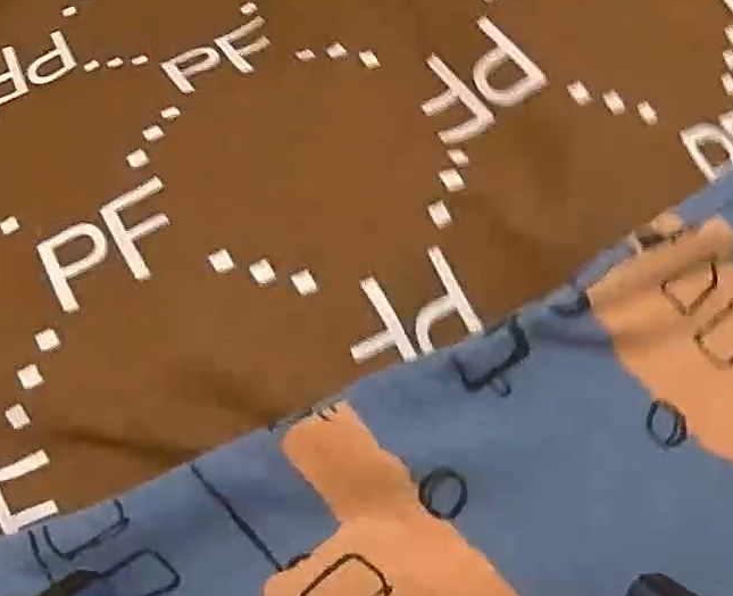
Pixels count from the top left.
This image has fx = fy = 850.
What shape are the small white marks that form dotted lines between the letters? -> Small squares
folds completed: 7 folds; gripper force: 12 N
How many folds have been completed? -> 7 folds
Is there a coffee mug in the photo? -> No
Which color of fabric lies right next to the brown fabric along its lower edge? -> Blue fabric with orange patches
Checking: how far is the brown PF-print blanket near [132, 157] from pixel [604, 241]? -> Roughly 0.114 metres in a straight line.
